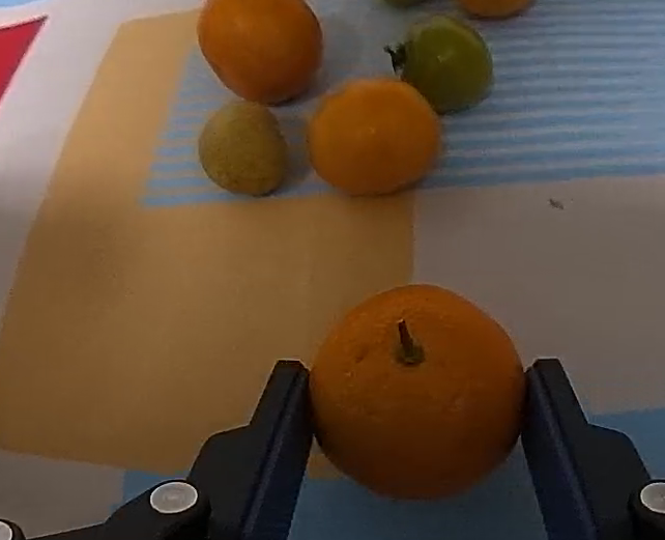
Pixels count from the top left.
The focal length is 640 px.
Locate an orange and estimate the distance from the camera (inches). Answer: (418, 392), 4 in
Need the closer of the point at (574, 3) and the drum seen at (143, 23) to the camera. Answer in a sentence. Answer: I don't see any drum in this image.
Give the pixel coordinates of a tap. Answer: This image doesn't seem to have a tap in it.
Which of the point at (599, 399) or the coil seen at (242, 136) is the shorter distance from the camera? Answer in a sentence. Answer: I can't spot any coil.
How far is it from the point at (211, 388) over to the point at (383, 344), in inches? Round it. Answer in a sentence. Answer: The segment joining the point at (211, 388) and the point at (383, 344) has a length of 3 in.
